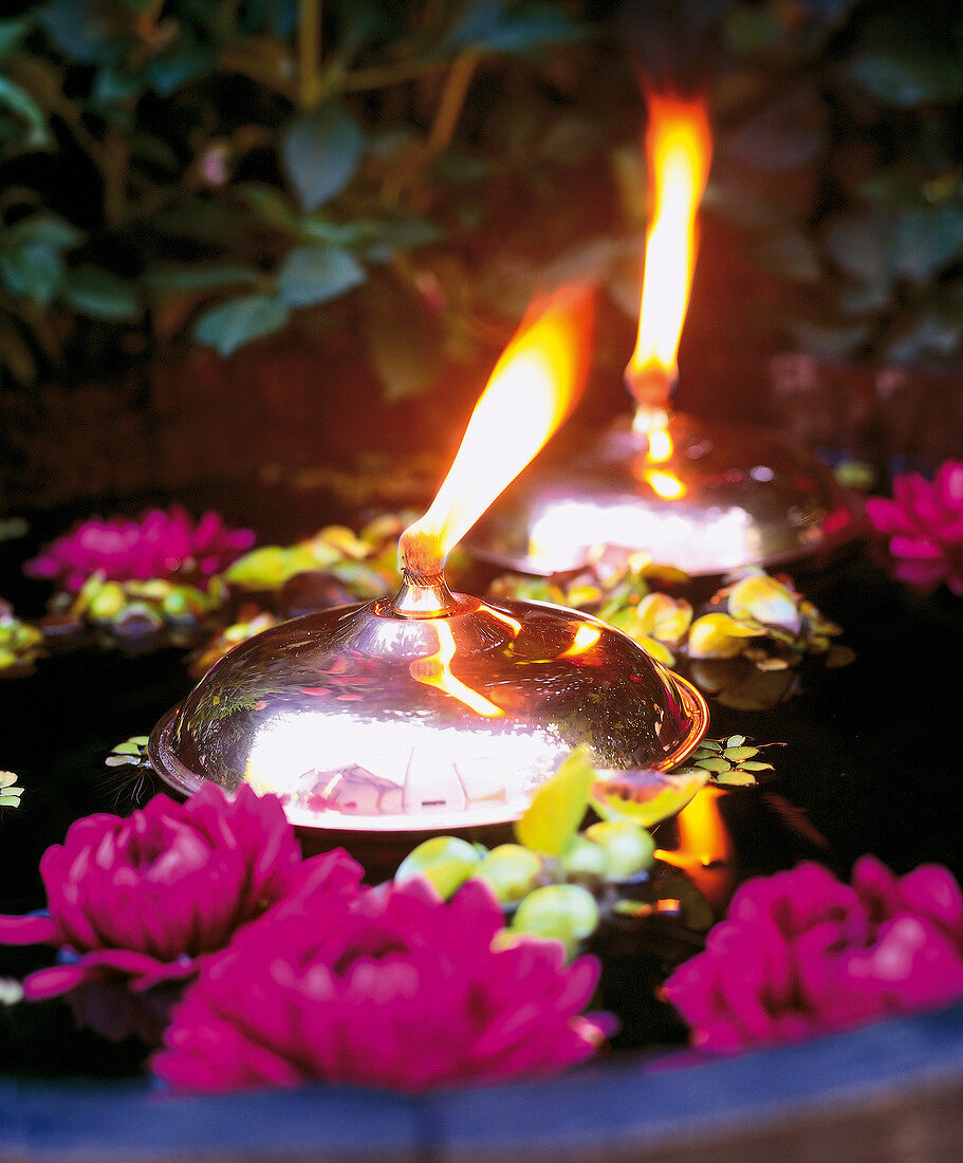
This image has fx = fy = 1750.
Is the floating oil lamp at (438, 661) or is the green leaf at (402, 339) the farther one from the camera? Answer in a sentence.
Of the floating oil lamp at (438, 661) and the green leaf at (402, 339), the more remote from the camera is the green leaf.

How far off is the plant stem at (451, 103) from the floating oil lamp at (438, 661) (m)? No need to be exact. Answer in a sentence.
The direct distance between the floating oil lamp at (438, 661) and the plant stem at (451, 103) works out to 0.50 meters.

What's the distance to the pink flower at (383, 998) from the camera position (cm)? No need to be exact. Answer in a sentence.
The z-distance from the camera to the pink flower at (383, 998) is 37 centimeters.

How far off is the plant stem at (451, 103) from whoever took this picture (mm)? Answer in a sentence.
The plant stem at (451, 103) has a depth from the camera of 903 millimeters.

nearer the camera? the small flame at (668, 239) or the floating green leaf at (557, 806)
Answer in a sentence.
Of the small flame at (668, 239) and the floating green leaf at (557, 806), the shallower in depth is the floating green leaf.

